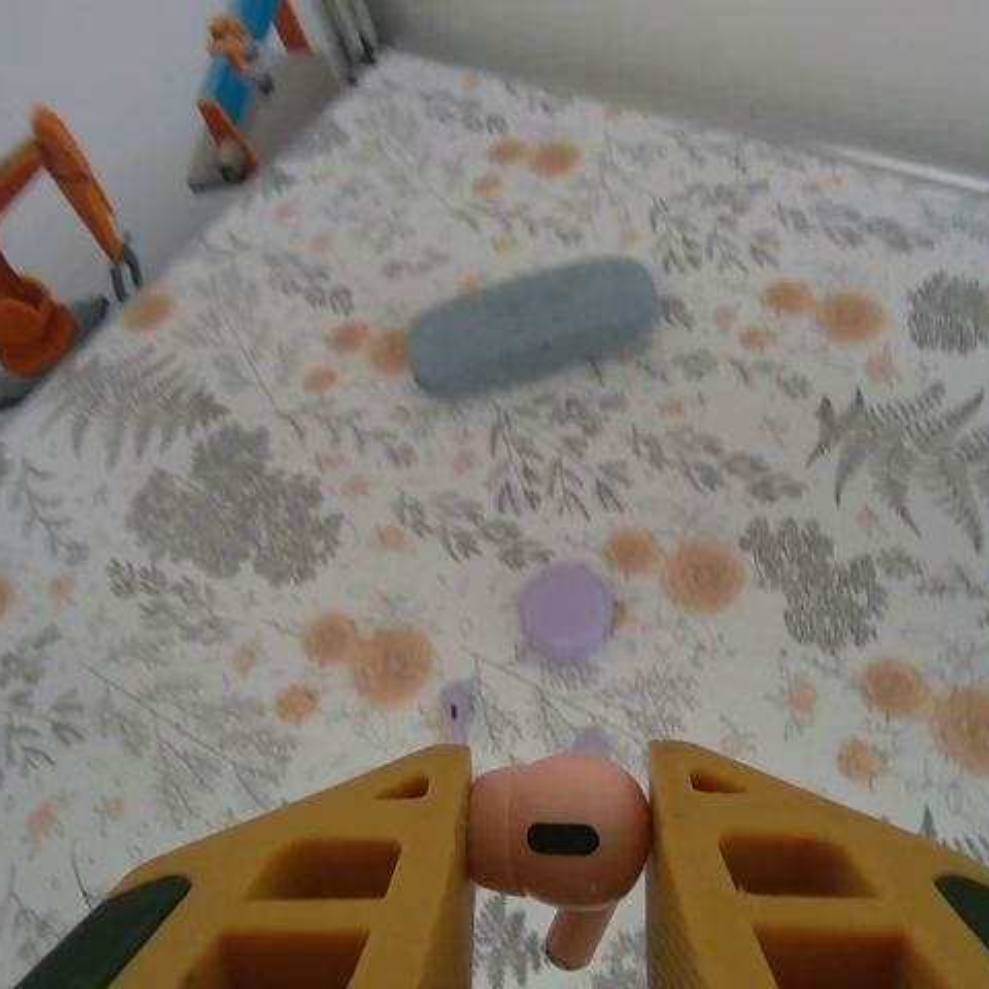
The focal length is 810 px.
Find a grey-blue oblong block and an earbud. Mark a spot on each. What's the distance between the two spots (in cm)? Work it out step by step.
Grey-blue oblong block: at (526, 328), depth ≈ 49.3 cm
Earbud: at (559, 823), depth ≈ 8.3 cm
Gap across the image ≈ 13.4 cm
Depth gap = 49.3 - 8.3 = 41.0 cm
Straight-line distance = √(gap across the image² + depth gap²) = √(13.4² + 41.0²) = 43.1 cm
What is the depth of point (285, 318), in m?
0.588
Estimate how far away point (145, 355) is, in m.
0.594
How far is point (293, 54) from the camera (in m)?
0.747
